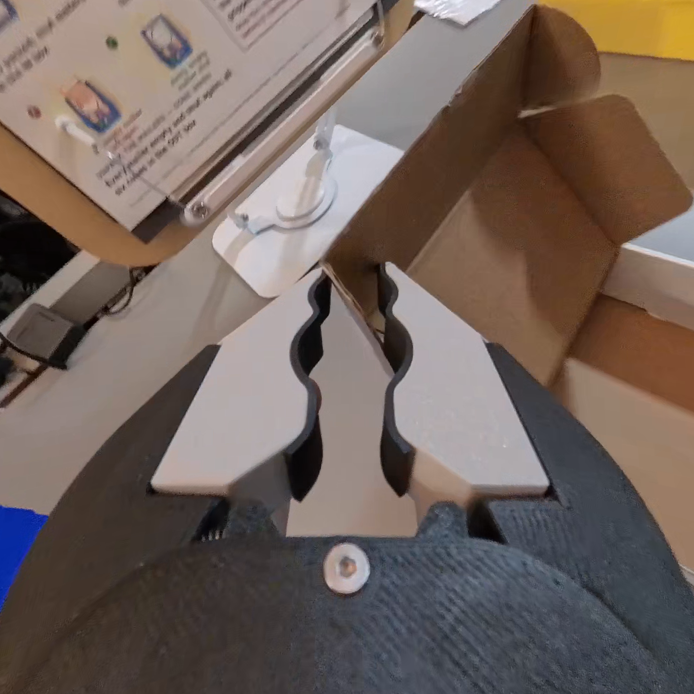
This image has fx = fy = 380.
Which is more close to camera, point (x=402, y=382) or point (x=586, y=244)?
Point (x=402, y=382).
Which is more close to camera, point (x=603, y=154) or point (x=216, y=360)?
Point (x=216, y=360).
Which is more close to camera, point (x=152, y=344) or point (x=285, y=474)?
Point (x=285, y=474).
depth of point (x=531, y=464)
0.069 meters.
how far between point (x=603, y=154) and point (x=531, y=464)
0.190 meters.
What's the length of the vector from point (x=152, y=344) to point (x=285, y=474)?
0.430 meters.
